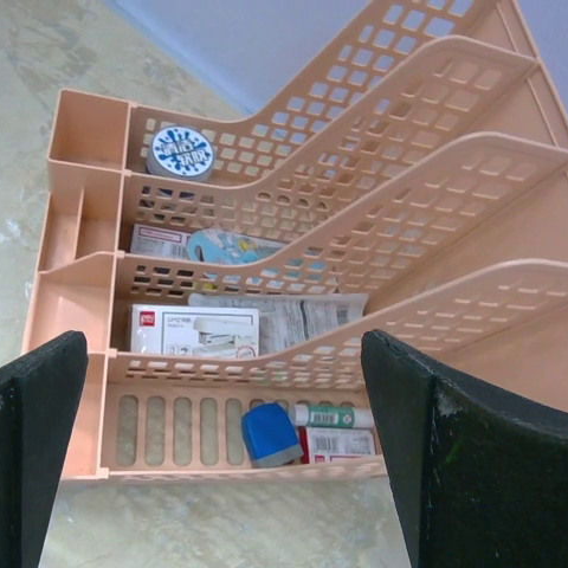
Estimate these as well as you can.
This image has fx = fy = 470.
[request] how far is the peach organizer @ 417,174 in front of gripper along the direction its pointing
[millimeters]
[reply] 149 mm
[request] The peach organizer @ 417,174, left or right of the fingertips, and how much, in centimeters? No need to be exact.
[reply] 12 cm right
